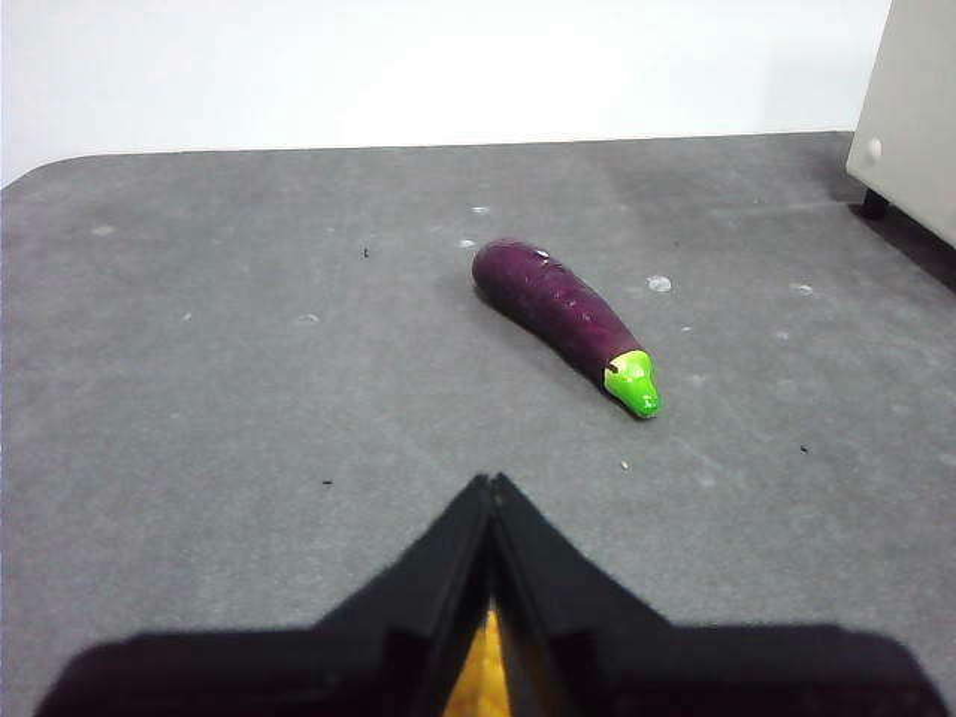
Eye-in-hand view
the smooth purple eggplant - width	39 millimeters.
